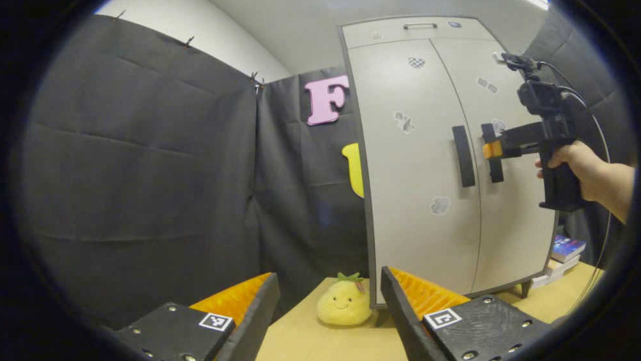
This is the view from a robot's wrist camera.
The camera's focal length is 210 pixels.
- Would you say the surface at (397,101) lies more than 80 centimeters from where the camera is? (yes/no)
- no
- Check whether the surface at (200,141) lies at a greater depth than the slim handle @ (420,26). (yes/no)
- yes
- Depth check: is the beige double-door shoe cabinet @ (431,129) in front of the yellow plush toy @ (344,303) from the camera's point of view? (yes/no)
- yes
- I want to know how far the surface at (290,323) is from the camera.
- about 59.0 centimeters
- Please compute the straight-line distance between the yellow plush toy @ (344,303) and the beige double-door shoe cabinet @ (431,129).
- about 64.8 centimeters
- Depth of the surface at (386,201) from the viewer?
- about 46.0 centimeters
